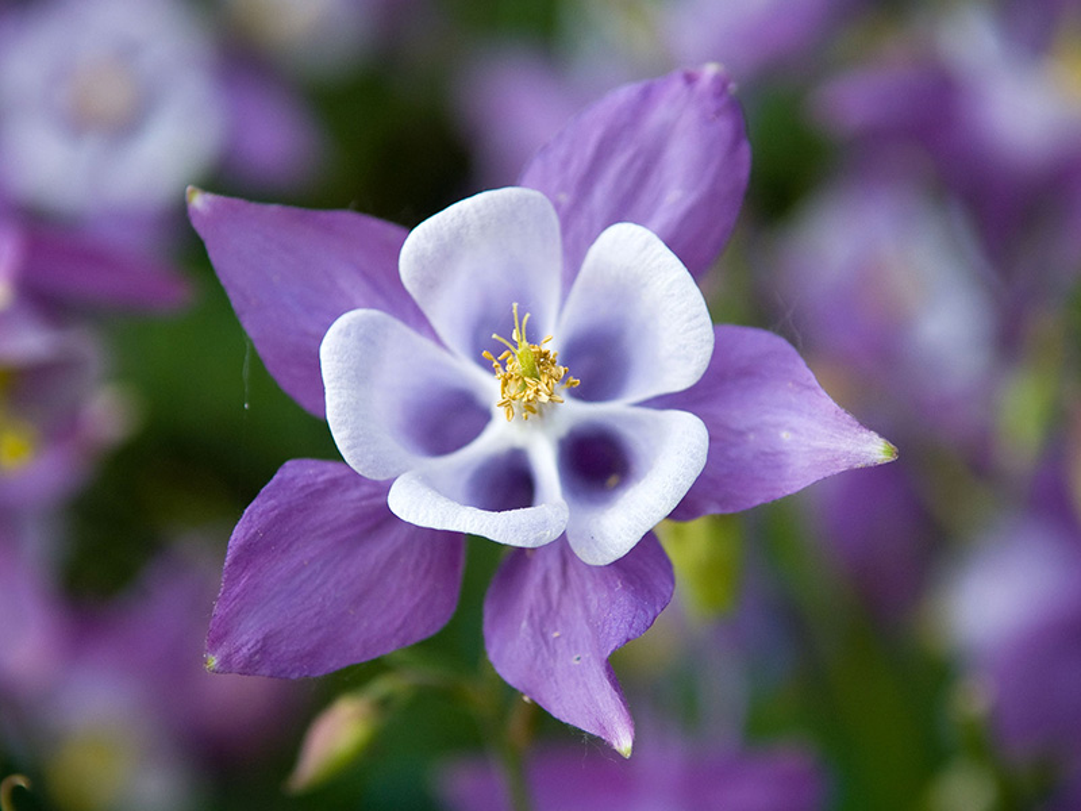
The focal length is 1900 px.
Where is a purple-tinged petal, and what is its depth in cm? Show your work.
Pixel: (329, 576)
Endpoints: (215, 611), (461, 538)
Span in pixels = √((461 − 215)² + (611 − 538)²) = 257 px
True span ≈ 2.3 cm
Distance from the camera = focal length × true span ÷ span in pixels = 1900 × 2.3 ÷ 257 = 17.0 cm
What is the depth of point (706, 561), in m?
0.20
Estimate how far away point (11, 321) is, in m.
0.23
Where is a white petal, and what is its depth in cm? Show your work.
Pixel: (634, 321)
Endpoints: (630, 223), (635, 402)
Span in pixels = √((635 − 630)² + (402 − 223)²) = 179 px
True span ≈ 1.7 cm
Distance from the camera = focal length × true span ÷ span in pixels = 1900 × 1.7 ÷ 179 = 18.0 cm
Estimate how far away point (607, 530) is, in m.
0.17
